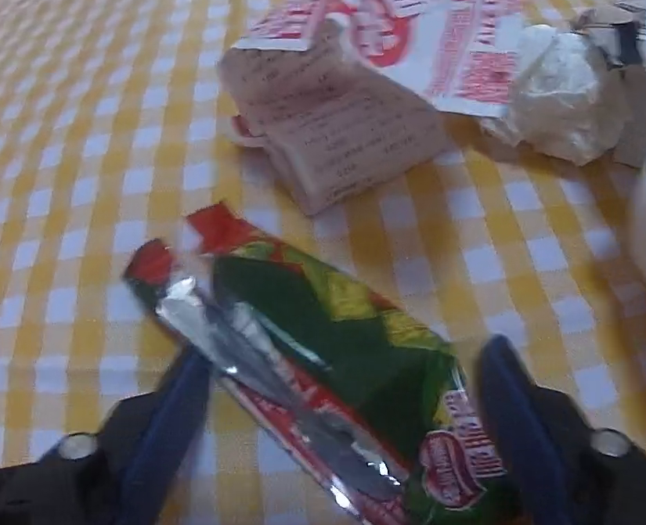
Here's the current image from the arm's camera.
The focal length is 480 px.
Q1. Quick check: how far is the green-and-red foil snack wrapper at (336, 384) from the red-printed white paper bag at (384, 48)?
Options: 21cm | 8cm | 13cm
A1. 8cm

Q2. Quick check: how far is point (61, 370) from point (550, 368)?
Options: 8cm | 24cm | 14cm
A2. 14cm

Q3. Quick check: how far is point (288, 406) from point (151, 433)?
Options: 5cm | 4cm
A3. 4cm

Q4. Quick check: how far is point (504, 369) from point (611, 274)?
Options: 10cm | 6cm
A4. 6cm

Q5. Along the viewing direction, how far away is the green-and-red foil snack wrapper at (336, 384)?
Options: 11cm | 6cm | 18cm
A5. 11cm

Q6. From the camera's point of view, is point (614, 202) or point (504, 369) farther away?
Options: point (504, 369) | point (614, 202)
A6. point (614, 202)

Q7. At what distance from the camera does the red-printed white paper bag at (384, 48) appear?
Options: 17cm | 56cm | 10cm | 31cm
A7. 10cm

